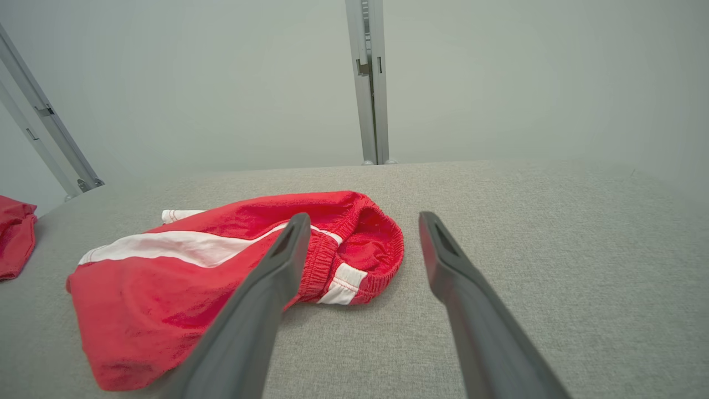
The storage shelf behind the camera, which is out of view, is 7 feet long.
Give me the depth of point <59, 314>. No need to be exact.
26cm
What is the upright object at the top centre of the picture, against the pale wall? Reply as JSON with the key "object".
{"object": "metal post"}
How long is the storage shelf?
The storage shelf is 7 feet long.
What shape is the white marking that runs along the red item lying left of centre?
It is a long, narrow band.
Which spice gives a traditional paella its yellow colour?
Saffron
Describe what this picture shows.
A red and white garment lies crumpled on a grey surface in front of two dark gripper fingers, with more red fabric at the left edge and metal posts along a pale wall behind.
distance camera point <570, 16>
No need to be exact.
54cm
Depth reading at the spot at <183, 277>? No need to be exact.
22cm
